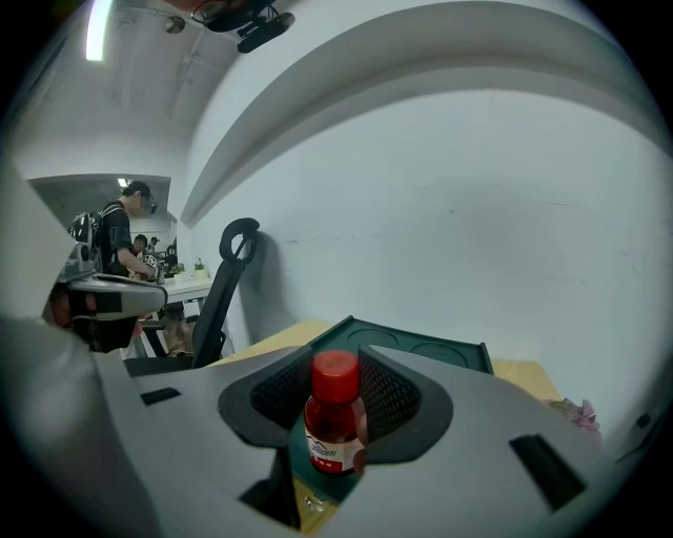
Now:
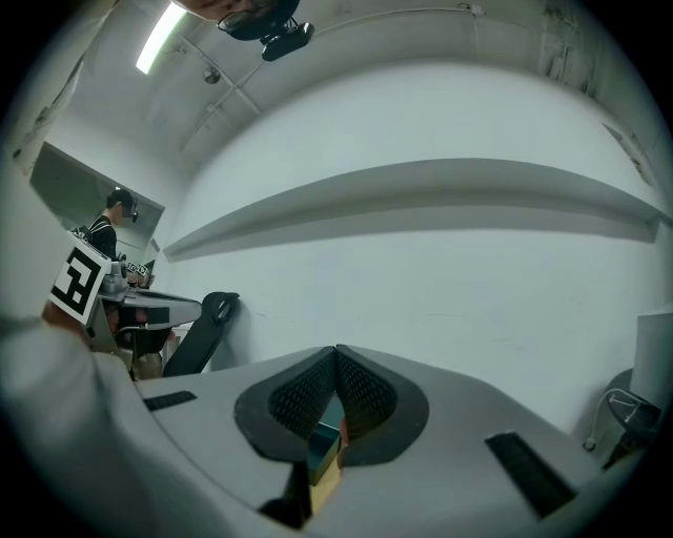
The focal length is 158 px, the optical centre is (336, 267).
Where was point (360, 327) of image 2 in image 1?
[458, 226]
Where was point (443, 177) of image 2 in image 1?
out of view
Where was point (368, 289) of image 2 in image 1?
[463, 163]
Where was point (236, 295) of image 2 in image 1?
[253, 226]
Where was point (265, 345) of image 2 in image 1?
[298, 280]
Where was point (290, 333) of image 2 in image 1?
[337, 256]
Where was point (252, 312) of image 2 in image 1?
[279, 241]
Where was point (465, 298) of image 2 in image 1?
out of view
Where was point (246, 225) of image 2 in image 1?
[253, 141]
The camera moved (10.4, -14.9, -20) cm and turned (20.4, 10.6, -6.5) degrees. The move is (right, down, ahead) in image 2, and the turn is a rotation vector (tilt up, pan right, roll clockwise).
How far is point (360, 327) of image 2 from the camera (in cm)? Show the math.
In image 1: (458, 226)
Lens distortion: too large to triangulate
Depth by eye ≈ 49.6 cm
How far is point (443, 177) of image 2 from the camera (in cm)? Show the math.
In image 1: out of view, so can't triangulate
Depth by eye ≈ 41.9 cm
